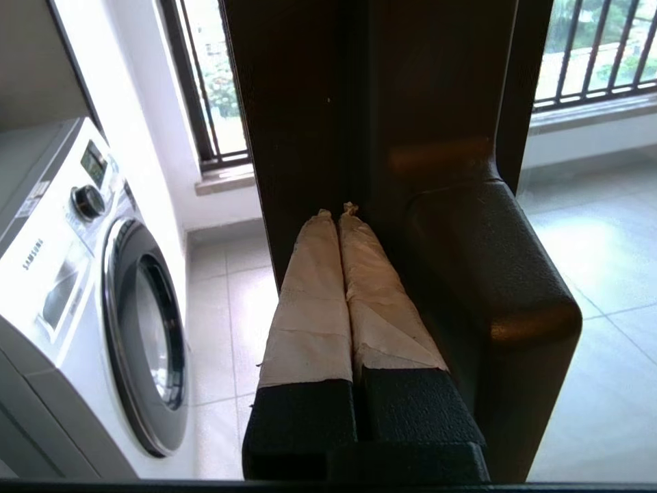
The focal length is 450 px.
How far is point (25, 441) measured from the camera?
24.61 inches

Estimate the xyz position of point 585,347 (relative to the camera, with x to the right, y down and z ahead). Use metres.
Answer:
(0.790, 0.313, 1.411)

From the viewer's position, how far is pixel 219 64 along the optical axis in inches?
68.33

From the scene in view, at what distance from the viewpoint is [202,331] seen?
5.236 ft

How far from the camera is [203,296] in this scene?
174.5 cm

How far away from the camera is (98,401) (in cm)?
64.5

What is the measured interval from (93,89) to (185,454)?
924 millimetres

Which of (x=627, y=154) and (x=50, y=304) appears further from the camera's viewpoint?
(x=627, y=154)

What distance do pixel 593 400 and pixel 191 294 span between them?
4.589 feet

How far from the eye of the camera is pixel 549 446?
1.173 m

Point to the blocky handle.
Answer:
(484,273)

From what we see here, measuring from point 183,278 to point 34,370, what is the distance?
1170mm

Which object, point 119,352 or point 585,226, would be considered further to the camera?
point 585,226

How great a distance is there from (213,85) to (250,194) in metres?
0.474

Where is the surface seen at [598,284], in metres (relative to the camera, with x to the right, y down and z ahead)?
(0.950, 0.136, 1.622)

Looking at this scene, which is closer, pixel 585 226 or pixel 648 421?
pixel 648 421

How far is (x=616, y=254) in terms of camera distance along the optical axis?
5.678 feet

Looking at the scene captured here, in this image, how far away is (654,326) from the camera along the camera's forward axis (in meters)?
1.457
